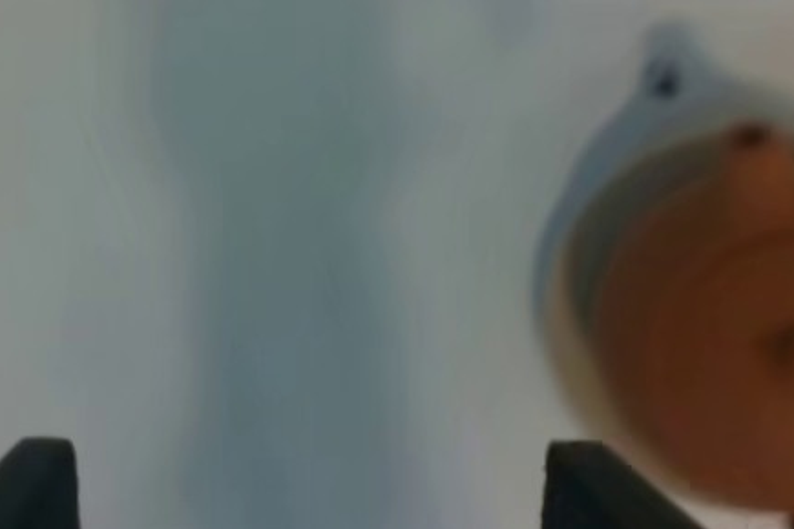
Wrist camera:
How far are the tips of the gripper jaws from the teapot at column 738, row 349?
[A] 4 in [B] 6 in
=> [B] 6 in
